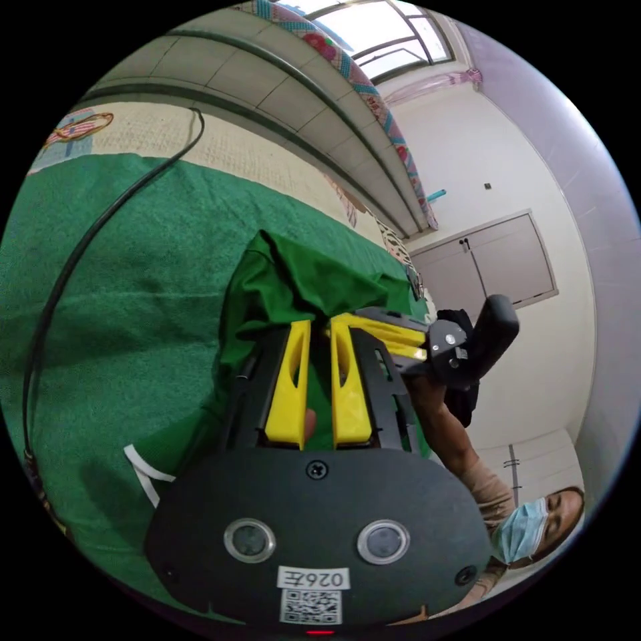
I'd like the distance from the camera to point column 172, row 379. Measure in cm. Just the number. 13.7
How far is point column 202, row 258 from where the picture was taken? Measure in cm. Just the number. 16.7
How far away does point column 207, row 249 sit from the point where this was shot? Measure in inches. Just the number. 6.8
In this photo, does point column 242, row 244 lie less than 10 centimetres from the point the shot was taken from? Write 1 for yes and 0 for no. 0
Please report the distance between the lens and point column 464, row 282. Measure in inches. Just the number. 92.2
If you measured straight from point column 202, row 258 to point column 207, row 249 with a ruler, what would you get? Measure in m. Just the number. 0.014
